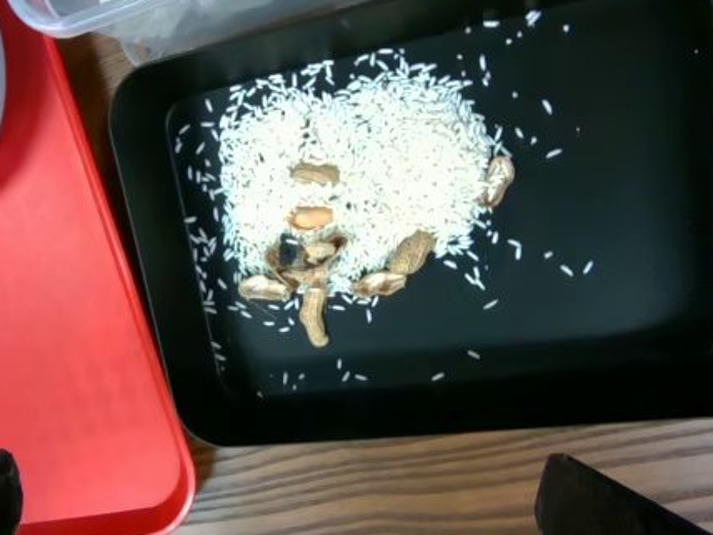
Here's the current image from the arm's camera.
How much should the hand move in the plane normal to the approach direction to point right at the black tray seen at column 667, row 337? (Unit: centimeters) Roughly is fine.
Right by 18 cm, down by 6 cm
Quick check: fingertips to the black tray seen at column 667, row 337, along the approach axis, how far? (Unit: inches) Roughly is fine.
About 6 in
